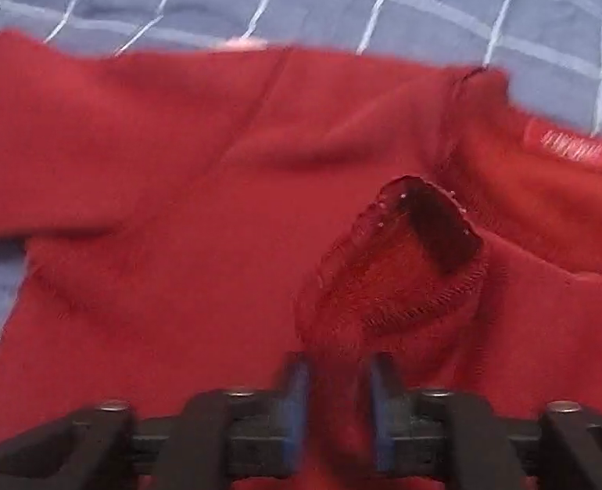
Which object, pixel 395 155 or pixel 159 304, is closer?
pixel 159 304

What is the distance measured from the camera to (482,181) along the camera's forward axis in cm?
25.0

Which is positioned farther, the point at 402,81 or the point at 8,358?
the point at 402,81

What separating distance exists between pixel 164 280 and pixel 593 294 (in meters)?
0.16

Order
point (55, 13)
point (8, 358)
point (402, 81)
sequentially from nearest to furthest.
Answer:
point (8, 358), point (402, 81), point (55, 13)

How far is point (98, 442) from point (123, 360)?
0.459ft

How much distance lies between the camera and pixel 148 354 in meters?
0.21

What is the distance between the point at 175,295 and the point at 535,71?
0.22 meters

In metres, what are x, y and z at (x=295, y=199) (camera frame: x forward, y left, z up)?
(0.250, 0.003, 0.020)

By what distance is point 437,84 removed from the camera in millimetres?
275

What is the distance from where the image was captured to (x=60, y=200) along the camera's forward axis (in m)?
0.25

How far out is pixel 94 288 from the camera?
8.99 inches

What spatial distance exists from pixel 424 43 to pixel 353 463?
0.23 meters

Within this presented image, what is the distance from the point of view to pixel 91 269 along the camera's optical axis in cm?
23.3

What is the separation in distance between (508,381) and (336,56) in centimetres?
19.2

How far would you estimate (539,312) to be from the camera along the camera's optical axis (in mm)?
180

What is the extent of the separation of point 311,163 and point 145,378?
0.12 m

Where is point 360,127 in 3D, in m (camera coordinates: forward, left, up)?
(0.266, -0.027, 0.054)

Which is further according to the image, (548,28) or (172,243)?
(548,28)

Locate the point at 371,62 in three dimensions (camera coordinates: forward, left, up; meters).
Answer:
(0.289, -0.036, 0.094)

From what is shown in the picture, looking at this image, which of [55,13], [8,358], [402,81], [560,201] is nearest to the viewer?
[8,358]

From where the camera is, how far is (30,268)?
0.767ft

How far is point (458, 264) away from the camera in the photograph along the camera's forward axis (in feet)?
0.54
